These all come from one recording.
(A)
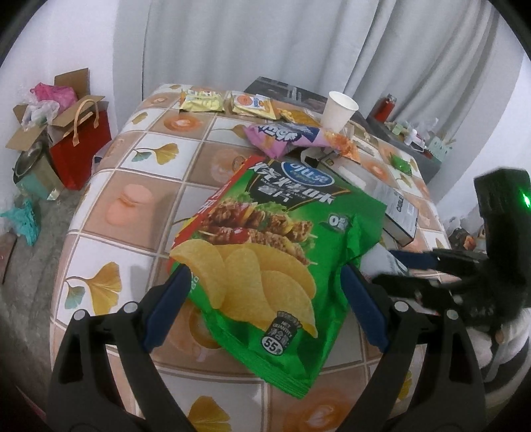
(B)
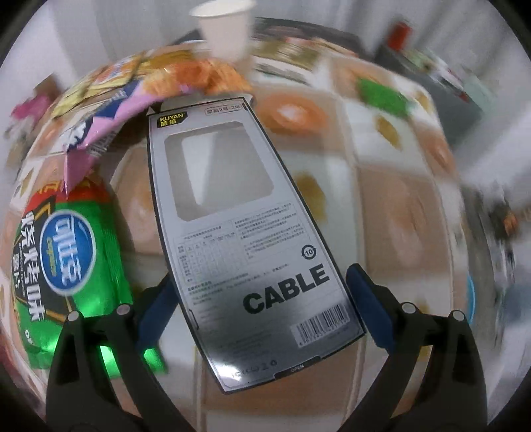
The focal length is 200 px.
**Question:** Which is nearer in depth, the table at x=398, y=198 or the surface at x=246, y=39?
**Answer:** the table at x=398, y=198

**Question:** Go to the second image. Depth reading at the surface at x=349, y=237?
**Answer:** 12.6 cm

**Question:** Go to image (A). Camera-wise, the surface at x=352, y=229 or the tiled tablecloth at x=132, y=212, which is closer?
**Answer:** the surface at x=352, y=229

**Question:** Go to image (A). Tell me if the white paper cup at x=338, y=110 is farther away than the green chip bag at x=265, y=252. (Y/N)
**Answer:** Y

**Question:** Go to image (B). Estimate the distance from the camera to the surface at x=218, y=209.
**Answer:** 9.8 cm

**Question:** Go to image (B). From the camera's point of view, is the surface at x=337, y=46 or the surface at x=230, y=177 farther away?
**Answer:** the surface at x=337, y=46

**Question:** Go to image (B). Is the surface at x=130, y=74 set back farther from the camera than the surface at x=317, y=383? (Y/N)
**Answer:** Y

